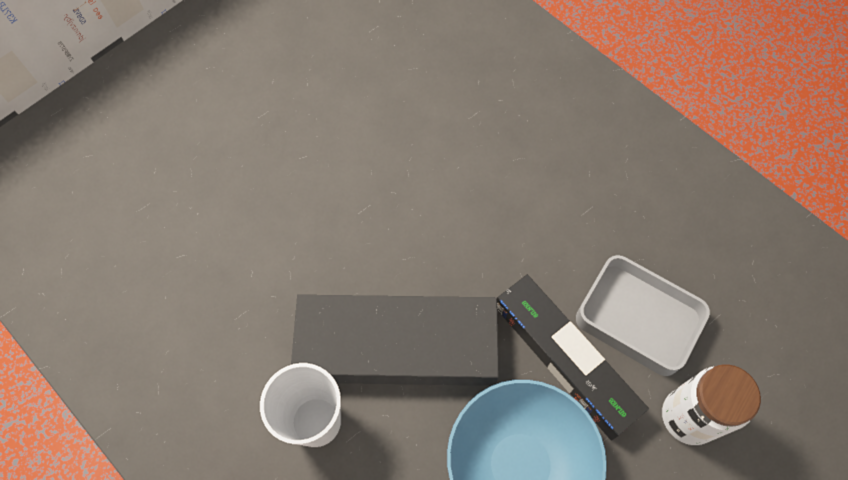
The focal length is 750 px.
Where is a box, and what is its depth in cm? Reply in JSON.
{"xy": [398, 339], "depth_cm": 81.8}
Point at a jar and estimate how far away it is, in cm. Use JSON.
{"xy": [711, 404], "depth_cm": 70.7}
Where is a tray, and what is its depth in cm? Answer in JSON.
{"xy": [643, 315], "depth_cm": 86.8}
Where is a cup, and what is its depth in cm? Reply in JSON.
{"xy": [302, 405], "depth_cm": 83.0}
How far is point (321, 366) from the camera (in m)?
0.807
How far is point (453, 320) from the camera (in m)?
0.826
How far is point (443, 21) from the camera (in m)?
1.041
